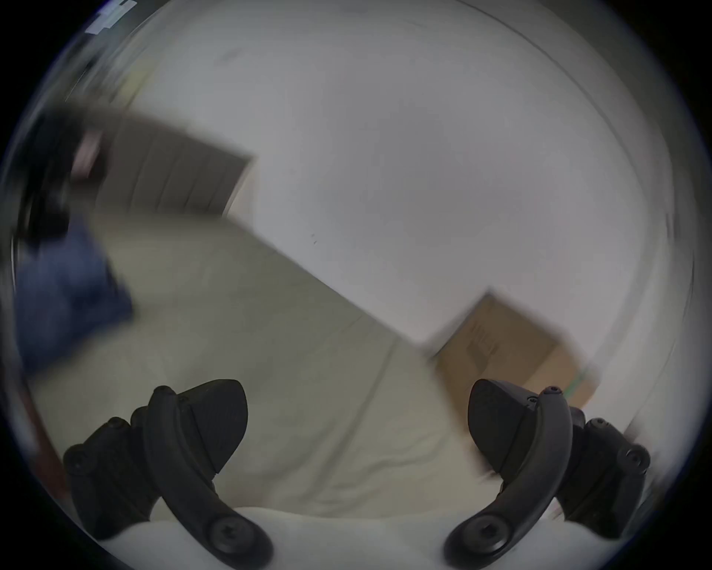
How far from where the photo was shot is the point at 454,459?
386mm

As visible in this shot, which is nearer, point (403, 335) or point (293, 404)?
point (293, 404)

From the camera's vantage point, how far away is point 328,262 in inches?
42.95

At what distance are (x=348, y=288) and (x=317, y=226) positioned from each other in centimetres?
36.1

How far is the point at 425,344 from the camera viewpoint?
3.428 feet

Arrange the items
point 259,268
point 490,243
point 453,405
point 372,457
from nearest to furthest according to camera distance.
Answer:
point 372,457 < point 453,405 < point 259,268 < point 490,243

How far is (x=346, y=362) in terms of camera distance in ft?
2.018

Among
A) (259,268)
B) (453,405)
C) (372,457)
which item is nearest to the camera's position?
(372,457)

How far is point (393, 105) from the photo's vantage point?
0.827 metres

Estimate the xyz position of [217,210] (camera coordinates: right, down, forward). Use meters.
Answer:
(-0.789, -0.426, 0.984)

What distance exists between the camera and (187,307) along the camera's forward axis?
44.2cm

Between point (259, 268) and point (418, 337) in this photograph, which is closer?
point (259, 268)

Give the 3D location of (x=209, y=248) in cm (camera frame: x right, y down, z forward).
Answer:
(-63.3, -16.2, 76.4)

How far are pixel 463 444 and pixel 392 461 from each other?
0.273 metres

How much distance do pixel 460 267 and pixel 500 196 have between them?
45.3cm

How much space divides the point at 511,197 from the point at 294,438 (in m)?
1.322

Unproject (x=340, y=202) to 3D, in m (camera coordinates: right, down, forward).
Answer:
(-0.074, -0.414, 1.004)

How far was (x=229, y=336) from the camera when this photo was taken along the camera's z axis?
18.13 inches

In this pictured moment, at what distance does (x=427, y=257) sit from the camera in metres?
1.018

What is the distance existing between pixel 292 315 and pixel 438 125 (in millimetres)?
1128

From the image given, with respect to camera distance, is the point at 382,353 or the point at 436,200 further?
the point at 436,200

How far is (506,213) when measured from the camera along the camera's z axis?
0.891 meters

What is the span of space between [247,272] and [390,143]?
904 mm
